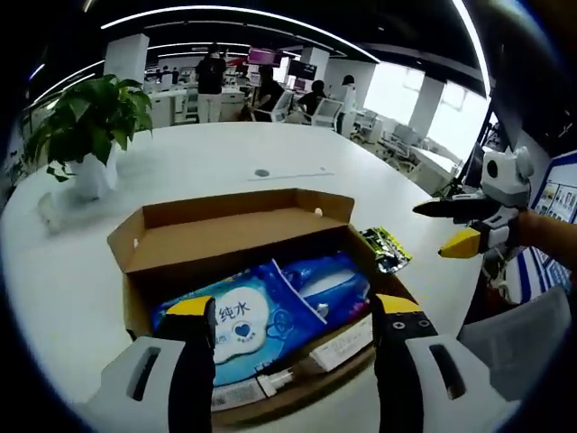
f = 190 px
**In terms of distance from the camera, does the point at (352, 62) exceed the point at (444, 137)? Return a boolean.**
True

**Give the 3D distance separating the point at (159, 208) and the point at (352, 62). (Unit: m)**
7.01

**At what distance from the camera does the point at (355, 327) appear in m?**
0.17

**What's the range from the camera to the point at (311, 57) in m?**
4.72

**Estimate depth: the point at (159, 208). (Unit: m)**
0.25

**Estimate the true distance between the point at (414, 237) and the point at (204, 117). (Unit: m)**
2.87

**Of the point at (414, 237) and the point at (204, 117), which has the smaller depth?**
point at (414, 237)

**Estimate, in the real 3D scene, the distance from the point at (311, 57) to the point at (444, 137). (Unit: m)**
4.80

